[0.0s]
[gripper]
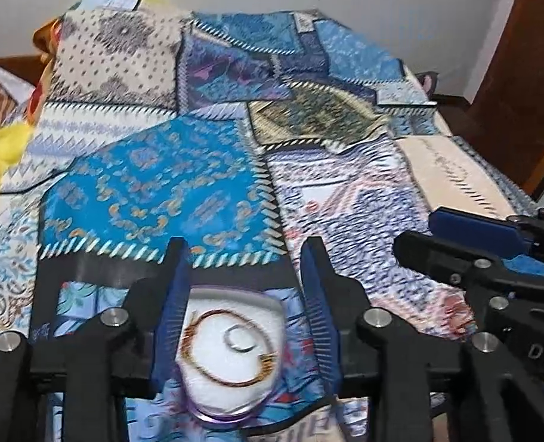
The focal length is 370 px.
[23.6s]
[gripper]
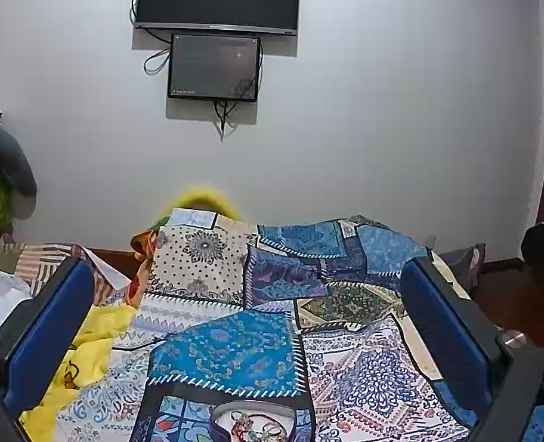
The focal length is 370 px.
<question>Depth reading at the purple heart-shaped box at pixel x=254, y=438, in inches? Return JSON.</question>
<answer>{"value_in": 14.5}</answer>
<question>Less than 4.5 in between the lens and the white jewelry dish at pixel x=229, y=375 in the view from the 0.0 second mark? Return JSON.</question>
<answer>{"value": false}</answer>
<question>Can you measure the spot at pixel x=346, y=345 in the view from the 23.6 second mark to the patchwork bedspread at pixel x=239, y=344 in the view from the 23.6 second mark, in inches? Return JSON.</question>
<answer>{"value_in": 6.7}</answer>
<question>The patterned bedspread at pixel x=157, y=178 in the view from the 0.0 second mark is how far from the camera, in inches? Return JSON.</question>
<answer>{"value_in": 14.0}</answer>
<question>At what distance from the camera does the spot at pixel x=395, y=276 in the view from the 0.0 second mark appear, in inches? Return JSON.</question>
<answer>{"value_in": 11.2}</answer>
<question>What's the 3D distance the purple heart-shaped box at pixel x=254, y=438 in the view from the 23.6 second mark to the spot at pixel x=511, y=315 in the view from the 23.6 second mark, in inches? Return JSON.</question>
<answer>{"value_in": 74.4}</answer>
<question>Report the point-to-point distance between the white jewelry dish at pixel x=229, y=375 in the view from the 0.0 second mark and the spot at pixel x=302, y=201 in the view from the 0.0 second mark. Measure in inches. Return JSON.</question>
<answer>{"value_in": 8.2}</answer>
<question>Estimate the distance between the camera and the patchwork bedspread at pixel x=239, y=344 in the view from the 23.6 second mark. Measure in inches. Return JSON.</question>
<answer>{"value_in": 22.4}</answer>
